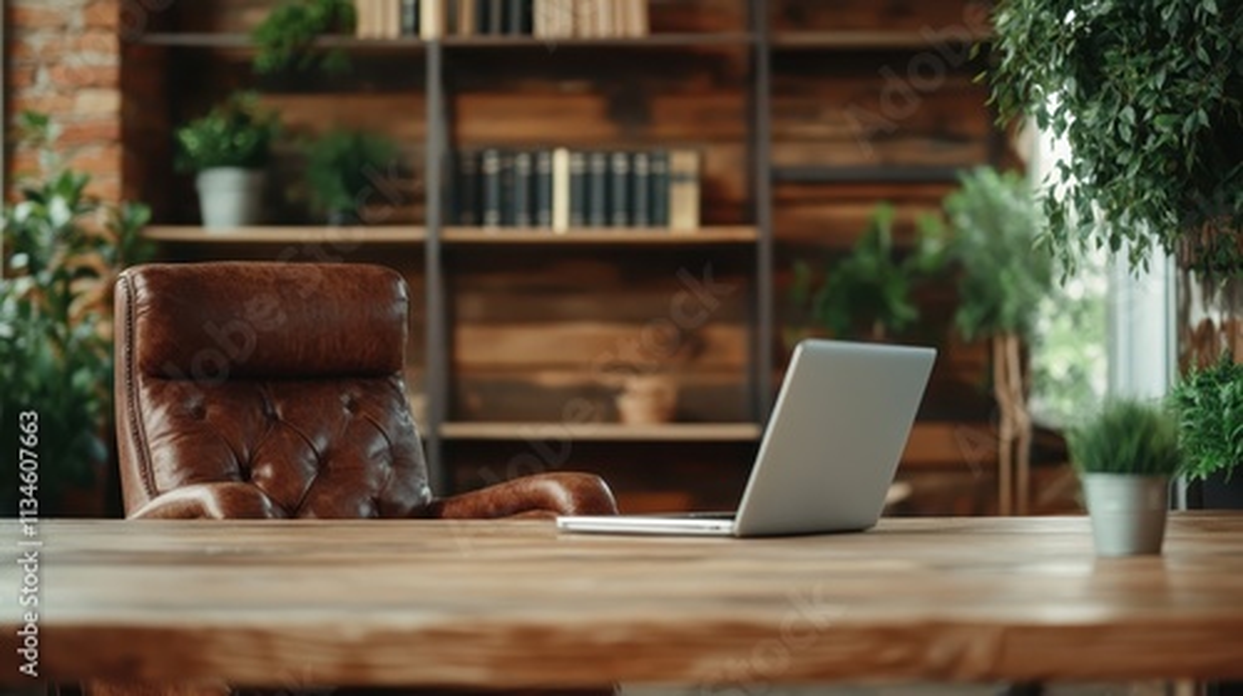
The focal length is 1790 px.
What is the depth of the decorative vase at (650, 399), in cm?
525.8
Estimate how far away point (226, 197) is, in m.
5.227
